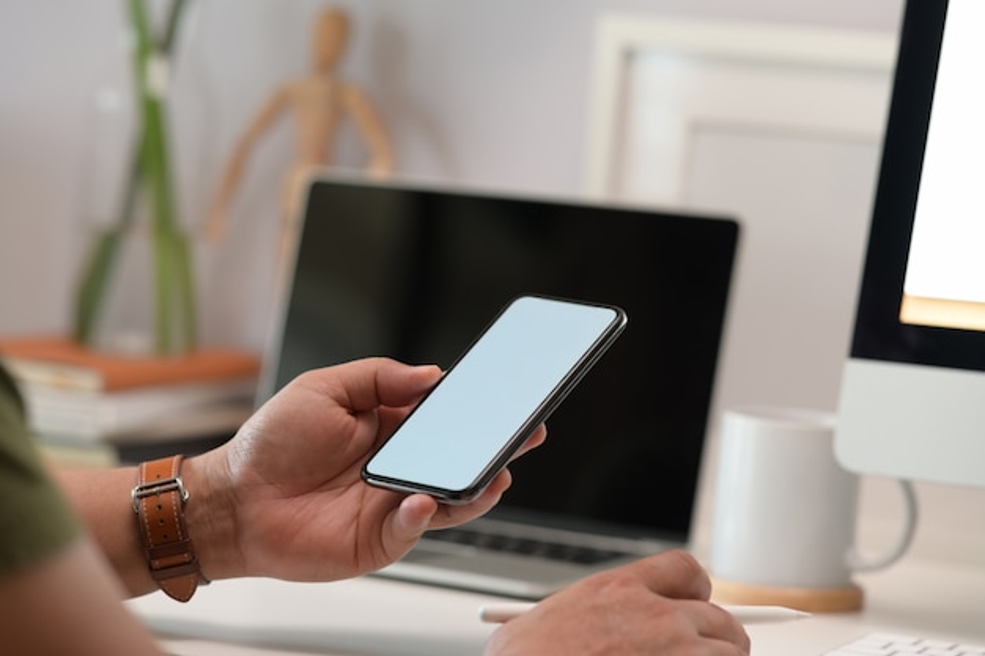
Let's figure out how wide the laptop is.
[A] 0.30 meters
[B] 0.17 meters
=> [A] 0.30 meters
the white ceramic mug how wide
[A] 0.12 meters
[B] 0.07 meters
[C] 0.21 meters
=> [A] 0.12 meters
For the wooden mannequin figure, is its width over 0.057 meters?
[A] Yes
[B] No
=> [A] Yes
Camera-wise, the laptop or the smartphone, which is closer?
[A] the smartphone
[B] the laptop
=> [A] the smartphone
